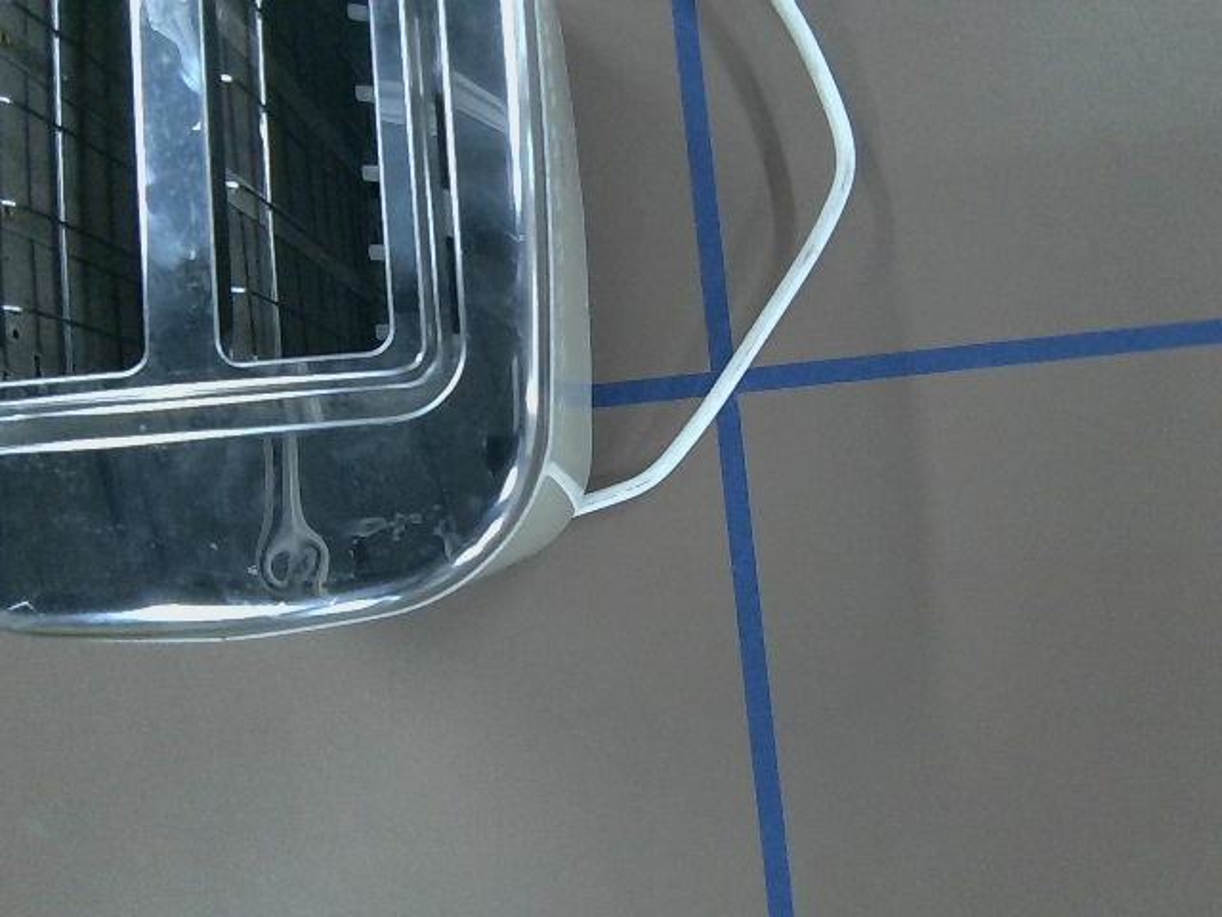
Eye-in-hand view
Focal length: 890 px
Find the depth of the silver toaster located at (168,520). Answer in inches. 7.3 inches
